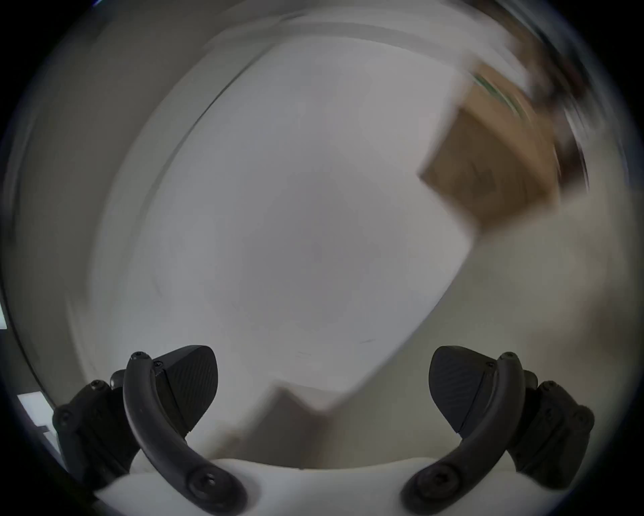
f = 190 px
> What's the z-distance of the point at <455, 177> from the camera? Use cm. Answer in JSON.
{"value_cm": 73.5}
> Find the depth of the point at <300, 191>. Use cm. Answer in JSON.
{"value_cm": 111.4}
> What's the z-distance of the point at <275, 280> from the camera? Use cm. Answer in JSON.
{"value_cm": 113.4}
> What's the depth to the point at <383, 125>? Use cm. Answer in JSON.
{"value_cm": 101.0}
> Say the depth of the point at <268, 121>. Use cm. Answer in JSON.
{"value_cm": 115.9}
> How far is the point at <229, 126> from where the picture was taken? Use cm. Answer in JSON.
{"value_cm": 123.0}
